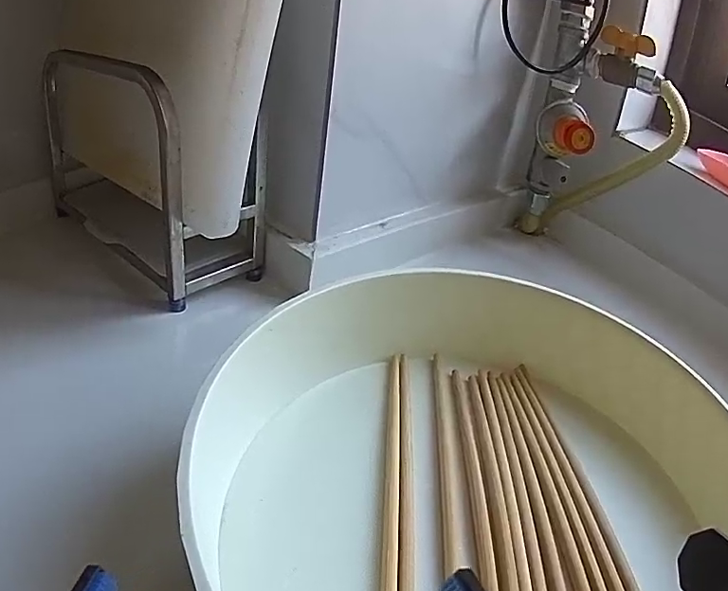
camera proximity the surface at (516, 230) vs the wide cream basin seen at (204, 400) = The wide cream basin seen at (204, 400)
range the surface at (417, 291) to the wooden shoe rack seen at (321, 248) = Not in the image
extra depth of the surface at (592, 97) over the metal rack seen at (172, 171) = 0.20 meters
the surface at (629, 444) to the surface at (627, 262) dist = 0.29 meters
